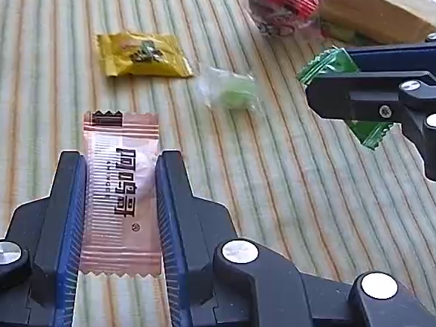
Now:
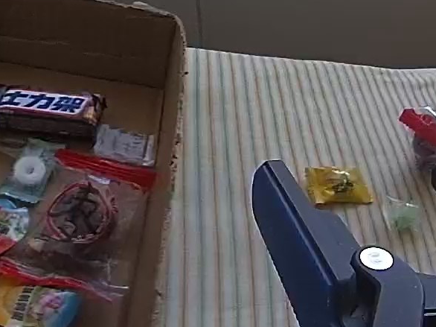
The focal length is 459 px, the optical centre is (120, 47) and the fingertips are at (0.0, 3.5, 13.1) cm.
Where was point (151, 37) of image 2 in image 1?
out of view
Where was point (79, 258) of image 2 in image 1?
out of view
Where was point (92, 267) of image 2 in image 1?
out of view
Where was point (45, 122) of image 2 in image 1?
out of view
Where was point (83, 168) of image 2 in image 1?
out of view
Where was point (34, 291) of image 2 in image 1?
out of view
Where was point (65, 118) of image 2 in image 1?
out of view
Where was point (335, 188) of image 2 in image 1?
[133, 57]
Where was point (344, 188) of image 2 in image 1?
[148, 58]
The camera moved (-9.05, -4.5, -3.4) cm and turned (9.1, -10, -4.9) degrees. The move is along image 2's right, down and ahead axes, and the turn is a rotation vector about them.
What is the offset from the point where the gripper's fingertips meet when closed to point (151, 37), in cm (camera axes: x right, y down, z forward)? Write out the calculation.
Match in image 1: out of view, so can't triangulate
Estimated depth ≈ 31.1 cm
Right of the camera = (x - centre x) · depth / focal length = (151 - 120) · 31.1 / 459 = 2.1 cm
Down from the camera = (y - centre y) · depth / focal length = (37 - 47) · 31.1 / 459 = -0.7 cm
From the fingertips = (right, down, depth) - fingertips = (2.1, -0.7, 31.1) - (0.0, 3.5, 13.1) = (2.1, -4.2, 18.0) cm
Between the fingers? no
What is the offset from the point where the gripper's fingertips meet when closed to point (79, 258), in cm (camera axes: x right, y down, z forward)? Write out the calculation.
Match in image 1: out of view, so can't triangulate
Estimated depth ≈ 20.0 cm
Right of the camera ≈ -2.0 cm
Down from the camera ≈ 10.0 cm
From the fingertips = (right, down, depth) - fingertips = (-2.0, 10.0, 20.0) - (0.0, 3.5, 13.1) = (-2.0, 6.5, 6.9) cm
Between the fingers? no
